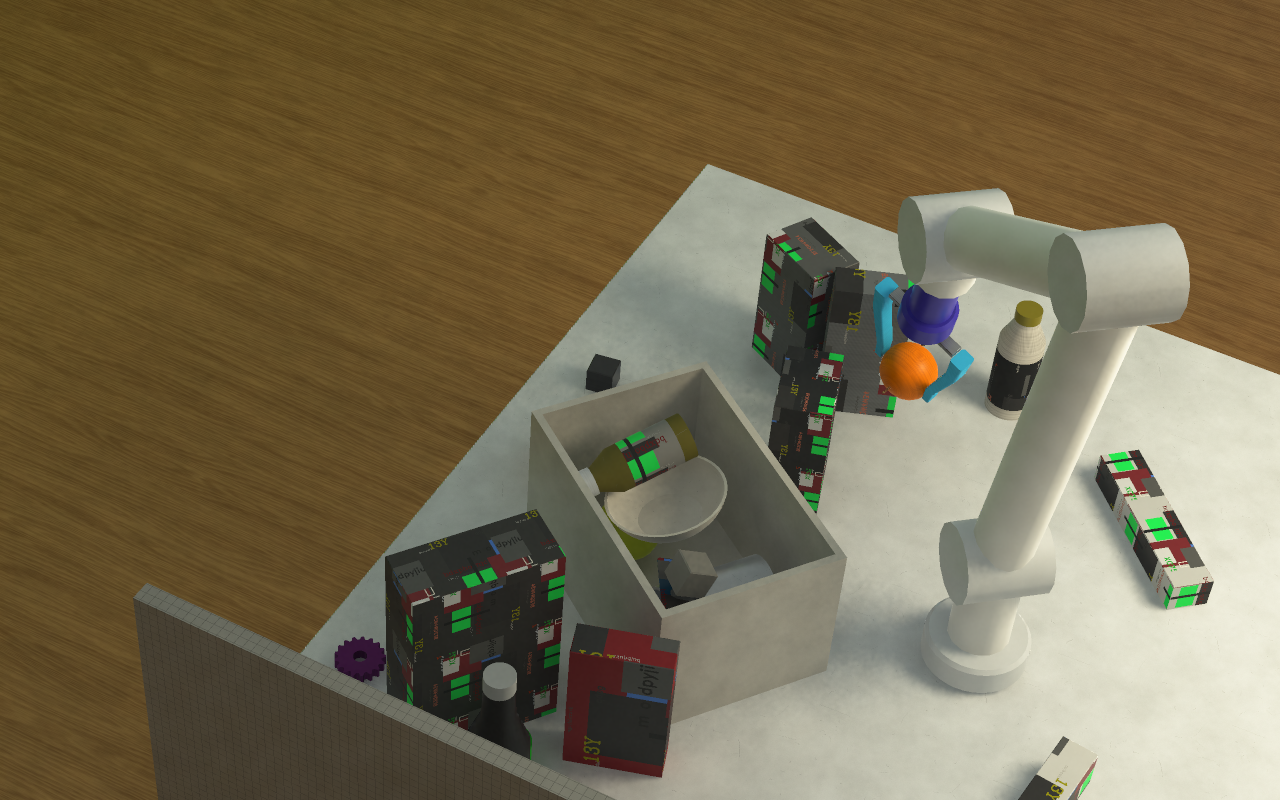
[request] depth from camera for the box at (805, 417)
[reply] The z-distance from the camera to the box at (805, 417) is 8.1 ft.
[request] Compute the depth of the block at (691, 574) in camera coordinates.
[reply] The distance between the lens and the block at (691, 574) is 7.6 ft.
[request] Who's closer to the camera, the bottle at (641, 457) or the spot at (0, 57)?
[reply] Of the two, the bottle at (641, 457) and the spot at (0, 57), the one nearest the camera is the bottle at (641, 457).
